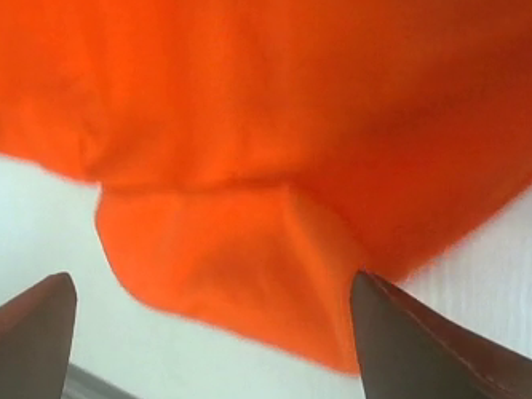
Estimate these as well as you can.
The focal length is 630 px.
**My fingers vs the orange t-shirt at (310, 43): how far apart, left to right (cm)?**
right by 3.0 cm

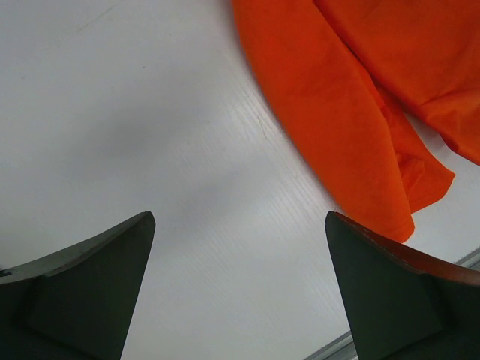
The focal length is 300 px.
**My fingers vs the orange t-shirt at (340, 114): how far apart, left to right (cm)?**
right by 9.6 cm

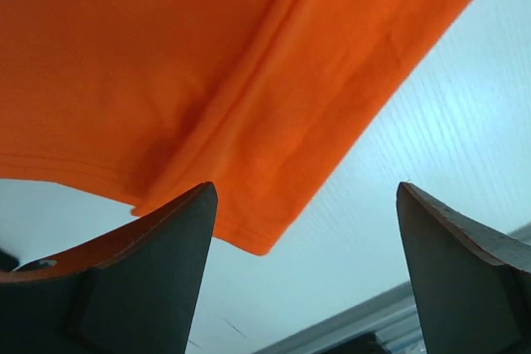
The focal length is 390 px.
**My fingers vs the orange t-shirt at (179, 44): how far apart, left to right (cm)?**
left by 6.4 cm

